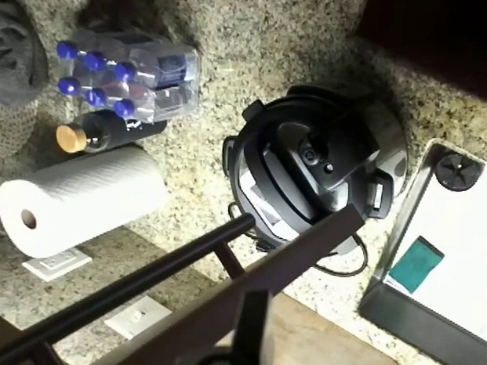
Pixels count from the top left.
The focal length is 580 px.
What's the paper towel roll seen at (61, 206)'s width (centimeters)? Approximately 16.0 cm
